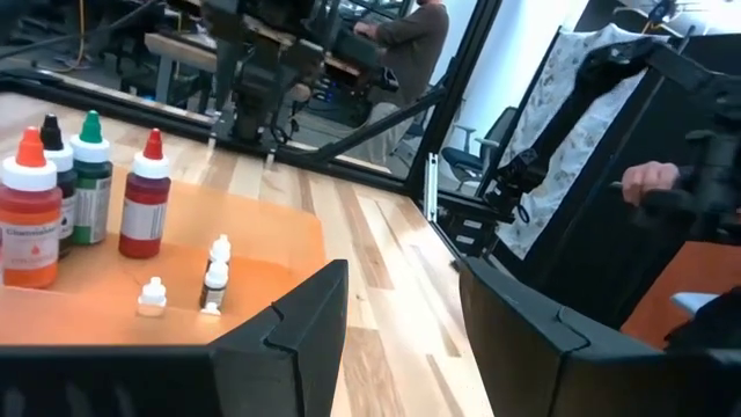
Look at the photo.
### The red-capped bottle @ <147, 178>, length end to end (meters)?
0.119 m.

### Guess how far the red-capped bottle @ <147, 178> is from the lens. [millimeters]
316 mm.

